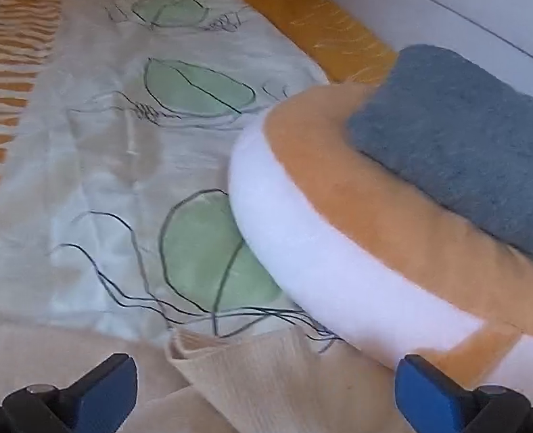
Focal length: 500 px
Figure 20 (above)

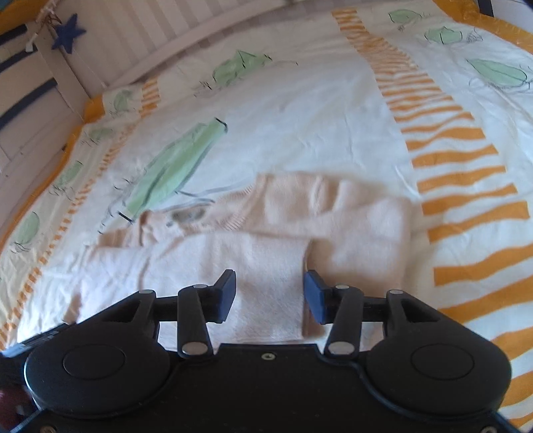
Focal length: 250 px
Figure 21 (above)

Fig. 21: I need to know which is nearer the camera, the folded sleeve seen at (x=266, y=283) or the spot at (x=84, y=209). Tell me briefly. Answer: The closer one is the folded sleeve seen at (x=266, y=283).
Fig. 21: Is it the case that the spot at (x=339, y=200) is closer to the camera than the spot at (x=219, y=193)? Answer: Yes.
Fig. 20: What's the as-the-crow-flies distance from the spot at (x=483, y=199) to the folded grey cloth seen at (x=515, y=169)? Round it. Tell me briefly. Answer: Estimated: 0.04 metres.
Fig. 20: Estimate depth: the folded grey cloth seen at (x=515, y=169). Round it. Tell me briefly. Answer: It's about 0.29 metres away.
